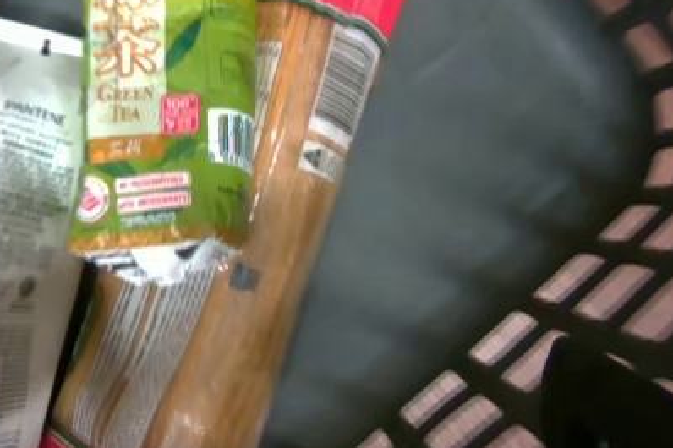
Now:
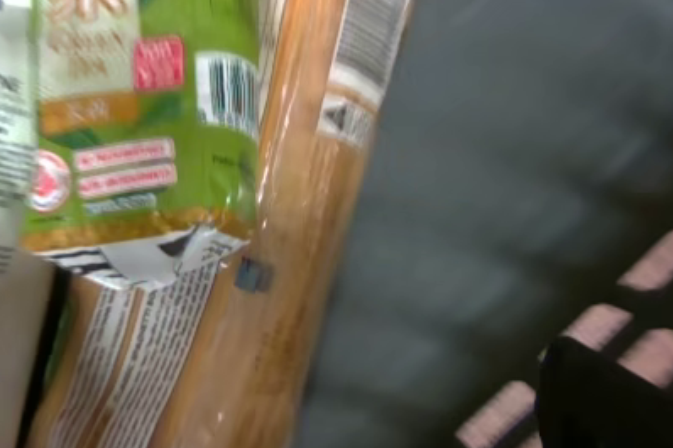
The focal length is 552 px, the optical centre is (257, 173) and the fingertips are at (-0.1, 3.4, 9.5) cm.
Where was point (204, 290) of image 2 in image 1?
[204, 288]
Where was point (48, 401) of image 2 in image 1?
[75, 372]
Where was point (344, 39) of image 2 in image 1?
[321, 98]
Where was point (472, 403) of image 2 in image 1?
[415, 388]
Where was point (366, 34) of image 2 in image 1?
[338, 94]
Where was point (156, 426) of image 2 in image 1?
[163, 392]
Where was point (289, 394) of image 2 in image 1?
[268, 372]
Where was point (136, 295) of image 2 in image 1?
[150, 289]
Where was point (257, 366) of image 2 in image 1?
[244, 348]
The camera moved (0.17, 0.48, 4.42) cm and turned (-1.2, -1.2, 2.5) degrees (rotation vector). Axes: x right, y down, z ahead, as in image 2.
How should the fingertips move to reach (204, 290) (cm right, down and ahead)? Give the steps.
Same point in image 1: (204, 288)
Lens distortion: small, but the point shifts too little to triangulate reliably
Depth ≈ 15.0 cm
Right of the camera = (x − centre x) × depth ÷ focal length = (204 − 257) × 15.0 ÷ 552 = -1.4 cm
Down from the camera = (y − centre y) × depth ÷ focal length = (290 − 173) × 15.0 ÷ 552 = 3.2 cm
Offset = (right, down, depth) − fingertips = (-1.4, 3.2, 15.0) − (-0.1, 3.4, 9.5) = (-1.3, -0.2, 5.5) cm
Is that point where the fingertips would close? no
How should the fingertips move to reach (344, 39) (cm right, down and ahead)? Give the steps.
Same point in image 1: (321, 98)
Lens distortion: small
Without the rotation = (321, 98) rotated by (1.2, 1.2, -2.5) degrees = (329, 83)
Parallax in y = 83 − 39 = 44 px
Pixels from centre = 83 − 173 = -90 px
Depth = (focal length × move down − pixels from centre × move ahead) ÷ parallax = (552 × 0.48 − (-90) × 4.42) ÷ 44 = (264.96 − (-397.8)) ÷ 44 = 662.76 ÷ 44 = 15.1 cm
Right of the camera = (x − centre x) × depth ÷ focal length = (344 − 257) × 15.1 ÷ 552 = 2.4 cm
Down from the camera = (y − centre y) × depth ÷ focal length = (39 − 173) × 15.1 ÷ 552 = -3.7 cm
Offset = (right, down, depth) − fingertips = (2.4, -3.7, 15.1) − (-0.1, 3.4, 9.5) = (2.5, -7.1, 5.6) cm
Is that point where the fingertips would close? no
